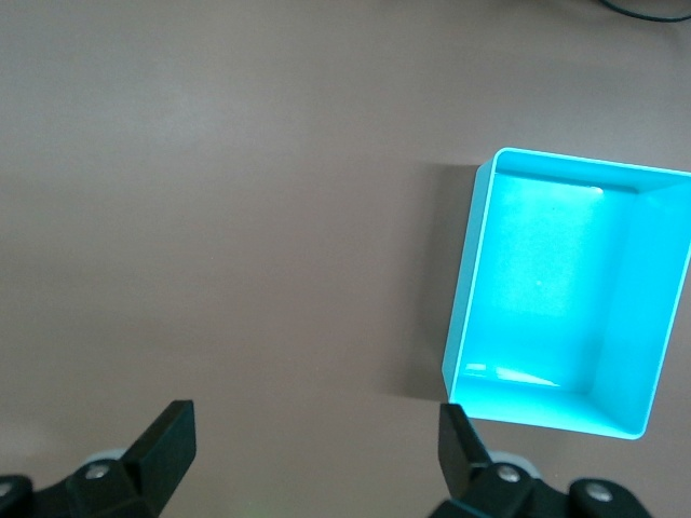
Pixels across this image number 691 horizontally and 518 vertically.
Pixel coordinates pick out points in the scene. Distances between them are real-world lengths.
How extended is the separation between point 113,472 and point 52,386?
0.661 meters

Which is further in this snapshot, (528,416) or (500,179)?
(500,179)

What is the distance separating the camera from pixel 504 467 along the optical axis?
105 mm

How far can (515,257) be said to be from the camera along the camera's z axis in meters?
0.579

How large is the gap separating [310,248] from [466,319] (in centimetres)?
23.1

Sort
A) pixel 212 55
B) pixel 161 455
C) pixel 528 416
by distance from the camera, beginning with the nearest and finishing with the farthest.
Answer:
pixel 161 455 < pixel 528 416 < pixel 212 55

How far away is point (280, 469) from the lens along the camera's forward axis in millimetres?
634

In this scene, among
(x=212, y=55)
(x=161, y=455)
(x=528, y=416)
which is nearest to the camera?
(x=161, y=455)

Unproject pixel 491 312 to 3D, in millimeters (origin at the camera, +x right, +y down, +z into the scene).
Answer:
(203, 73, 591)

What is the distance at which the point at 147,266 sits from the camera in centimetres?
59.5

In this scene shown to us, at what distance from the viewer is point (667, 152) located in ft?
1.824

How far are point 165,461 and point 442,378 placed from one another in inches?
20.84

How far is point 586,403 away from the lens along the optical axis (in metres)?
0.577

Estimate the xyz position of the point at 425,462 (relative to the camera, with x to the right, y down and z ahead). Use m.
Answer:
(0.117, 0.304, 0.626)

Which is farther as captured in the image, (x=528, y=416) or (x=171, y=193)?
(x=171, y=193)

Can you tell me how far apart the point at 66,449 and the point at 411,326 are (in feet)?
1.848

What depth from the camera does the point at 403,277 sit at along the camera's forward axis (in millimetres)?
588

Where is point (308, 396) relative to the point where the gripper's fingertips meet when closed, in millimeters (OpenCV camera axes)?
(-48, 141, 453)

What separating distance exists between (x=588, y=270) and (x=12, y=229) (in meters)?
0.819

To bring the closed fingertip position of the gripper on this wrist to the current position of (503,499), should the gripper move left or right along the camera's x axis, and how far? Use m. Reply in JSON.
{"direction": "right", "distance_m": 0.046}

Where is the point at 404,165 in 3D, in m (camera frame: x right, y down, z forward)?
(0.076, -0.129, 0.567)

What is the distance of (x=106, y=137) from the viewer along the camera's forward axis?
0.572m

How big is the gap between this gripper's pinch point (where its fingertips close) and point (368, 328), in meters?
0.439

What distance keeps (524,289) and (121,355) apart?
593 mm

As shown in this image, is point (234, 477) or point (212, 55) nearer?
point (212, 55)

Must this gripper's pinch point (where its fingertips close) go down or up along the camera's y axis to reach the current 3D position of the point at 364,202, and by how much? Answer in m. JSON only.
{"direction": "up", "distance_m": 0.140}

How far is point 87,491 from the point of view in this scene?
0.097m
